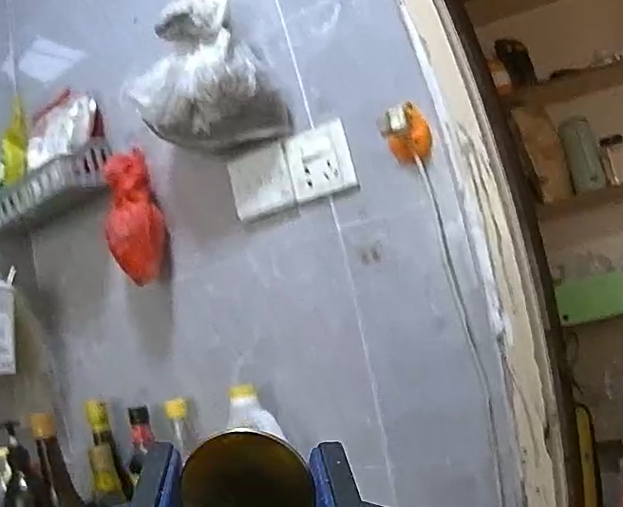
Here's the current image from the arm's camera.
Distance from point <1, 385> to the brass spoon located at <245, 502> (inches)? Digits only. 35.3
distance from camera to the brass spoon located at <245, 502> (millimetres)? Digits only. 112
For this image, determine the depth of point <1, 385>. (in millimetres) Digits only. 844
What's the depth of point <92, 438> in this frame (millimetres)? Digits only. 875
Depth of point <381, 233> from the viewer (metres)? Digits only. 0.708
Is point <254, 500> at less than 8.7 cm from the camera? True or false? false
